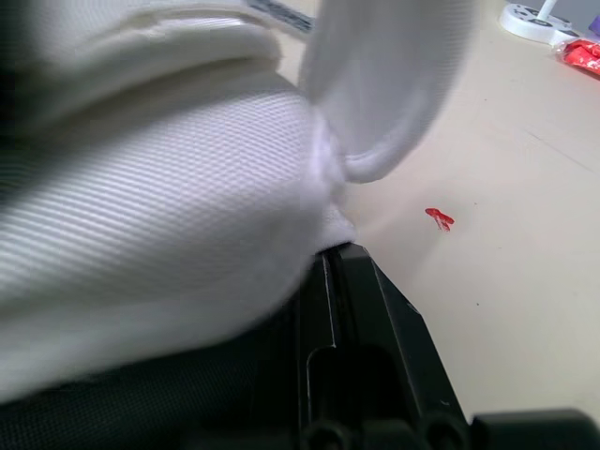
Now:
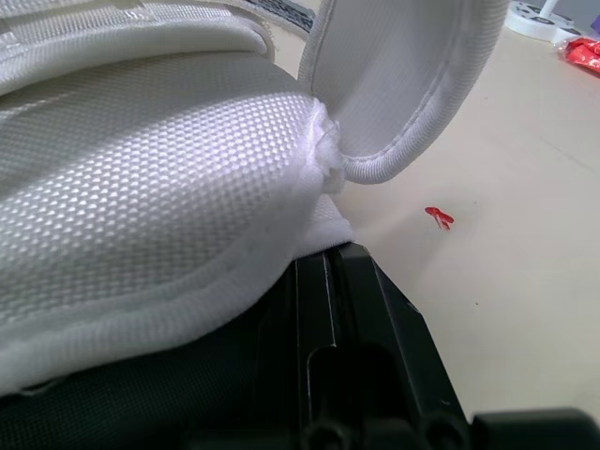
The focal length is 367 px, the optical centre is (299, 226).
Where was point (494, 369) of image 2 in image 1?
[493, 369]
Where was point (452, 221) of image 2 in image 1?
[452, 222]
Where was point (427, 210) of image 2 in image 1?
[427, 211]
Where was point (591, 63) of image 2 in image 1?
[589, 64]
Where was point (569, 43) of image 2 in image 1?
[567, 45]
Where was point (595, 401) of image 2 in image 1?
[596, 401]
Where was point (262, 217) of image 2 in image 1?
moved
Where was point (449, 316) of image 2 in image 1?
[448, 315]
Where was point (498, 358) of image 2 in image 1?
[497, 358]
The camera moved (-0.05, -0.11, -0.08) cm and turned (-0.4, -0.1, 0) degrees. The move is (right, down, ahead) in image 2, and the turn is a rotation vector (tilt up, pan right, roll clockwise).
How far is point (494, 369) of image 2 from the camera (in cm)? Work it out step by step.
Match in image 1: (493, 369)
Lens distortion: small
With the camera's turn undone = (493, 369) rotated by (0.4, 0.1, 0) degrees = (493, 366)
Disparity in y = 366 - 369 = -3 px, too small to triangulate
Depth ~ 10.1 cm
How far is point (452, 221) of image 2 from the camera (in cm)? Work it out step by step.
Match in image 1: (452, 222)
Lens distortion: small
With the camera's turn undone = (452, 222) rotated by (0.4, 0.1, 0) degrees = (453, 219)
Disparity in y = 219 - 221 = -2 px, too small to triangulate
Depth ~ 14.1 cm
